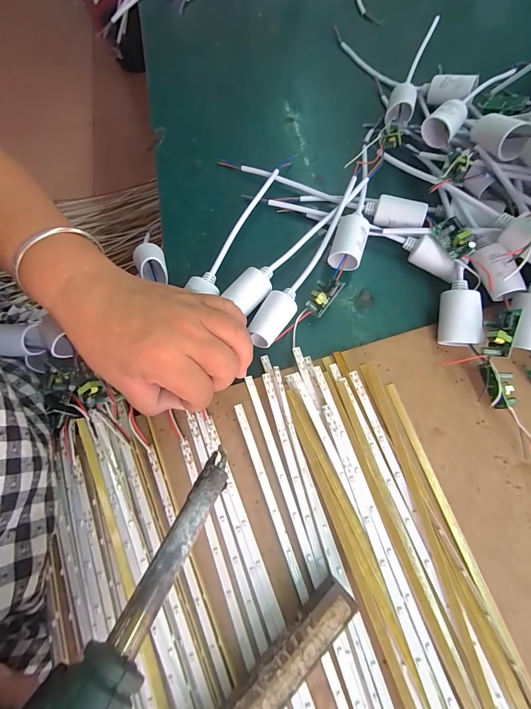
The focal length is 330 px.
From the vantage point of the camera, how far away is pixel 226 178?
12.48 inches

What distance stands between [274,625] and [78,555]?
5.29 inches

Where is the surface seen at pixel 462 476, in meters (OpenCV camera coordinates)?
(0.142, 0.084, 0.246)

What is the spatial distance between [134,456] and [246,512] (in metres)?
0.089

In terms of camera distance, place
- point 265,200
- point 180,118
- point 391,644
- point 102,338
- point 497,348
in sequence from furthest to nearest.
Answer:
point 180,118 → point 265,200 → point 497,348 → point 391,644 → point 102,338

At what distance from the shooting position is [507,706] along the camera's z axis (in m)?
0.211

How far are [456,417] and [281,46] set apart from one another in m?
0.471

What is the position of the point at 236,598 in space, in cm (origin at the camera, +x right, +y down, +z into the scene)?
(-1.9, 15.3, 22.7)

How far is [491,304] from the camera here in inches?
10.97

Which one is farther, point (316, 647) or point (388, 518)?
point (388, 518)

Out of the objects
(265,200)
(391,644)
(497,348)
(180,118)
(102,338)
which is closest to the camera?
(102,338)

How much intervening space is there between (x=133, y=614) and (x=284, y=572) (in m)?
0.107

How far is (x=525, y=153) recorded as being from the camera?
9.81 inches

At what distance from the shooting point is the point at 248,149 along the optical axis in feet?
1.056

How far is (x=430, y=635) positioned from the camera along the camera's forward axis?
215 mm

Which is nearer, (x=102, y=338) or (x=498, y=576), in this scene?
(x=102, y=338)

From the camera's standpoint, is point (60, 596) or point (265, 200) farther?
point (265, 200)

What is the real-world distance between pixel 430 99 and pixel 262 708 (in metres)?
0.523

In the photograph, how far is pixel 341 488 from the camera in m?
0.235

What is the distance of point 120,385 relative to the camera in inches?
8.65

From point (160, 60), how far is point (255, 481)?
1.598ft

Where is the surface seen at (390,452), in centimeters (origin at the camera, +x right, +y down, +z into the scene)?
(8.9, 6.7, 24.2)

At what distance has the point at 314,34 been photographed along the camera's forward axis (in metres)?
0.377
